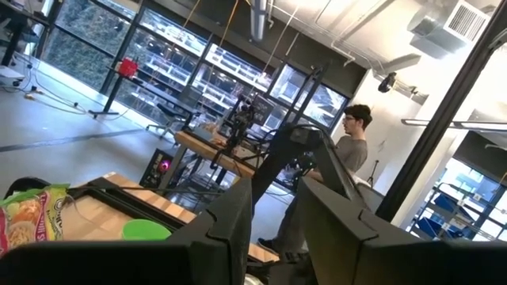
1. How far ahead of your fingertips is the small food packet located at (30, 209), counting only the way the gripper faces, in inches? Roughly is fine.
9
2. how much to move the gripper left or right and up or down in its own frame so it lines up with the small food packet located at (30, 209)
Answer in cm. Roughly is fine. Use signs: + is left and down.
[34, 16]
